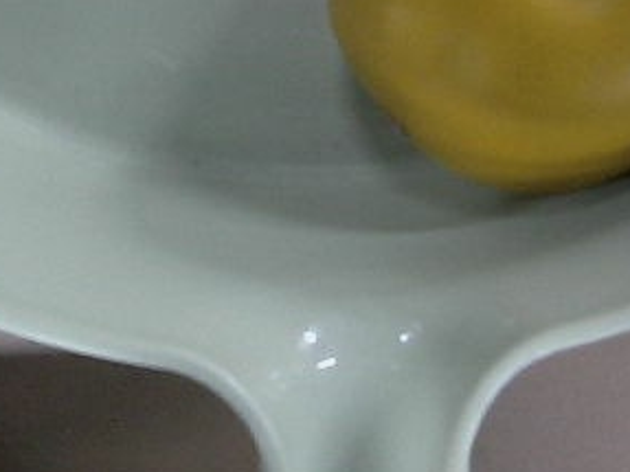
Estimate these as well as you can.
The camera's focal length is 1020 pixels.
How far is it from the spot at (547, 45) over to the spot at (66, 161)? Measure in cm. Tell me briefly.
Best guess: 8.8 centimetres.
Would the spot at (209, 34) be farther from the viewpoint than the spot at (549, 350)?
Yes.
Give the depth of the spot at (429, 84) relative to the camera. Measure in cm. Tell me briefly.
About 15.3 centimetres.
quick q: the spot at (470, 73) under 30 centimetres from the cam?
Yes.
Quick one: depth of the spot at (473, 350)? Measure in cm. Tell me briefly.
Estimated at 14.5 centimetres.
